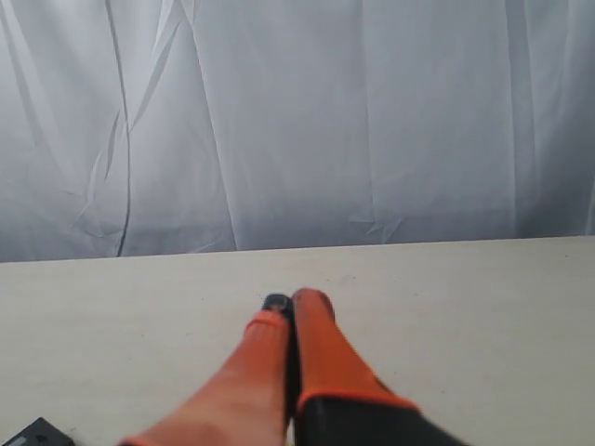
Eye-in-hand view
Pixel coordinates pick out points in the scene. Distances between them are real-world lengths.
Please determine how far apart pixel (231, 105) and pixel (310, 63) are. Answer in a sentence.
The distance separating pixel (231, 105) and pixel (310, 63) is roughly 13.9 centimeters.
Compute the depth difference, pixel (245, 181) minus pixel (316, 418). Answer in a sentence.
Relative to pixel (316, 418), pixel (245, 181) is further back by 71.0 centimeters.
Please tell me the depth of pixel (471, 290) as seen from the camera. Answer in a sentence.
From the look of it, pixel (471, 290) is 58.2 centimeters from the camera.
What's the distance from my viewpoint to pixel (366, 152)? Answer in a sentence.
Seen from the camera, pixel (366, 152) lies at a depth of 73.0 centimeters.
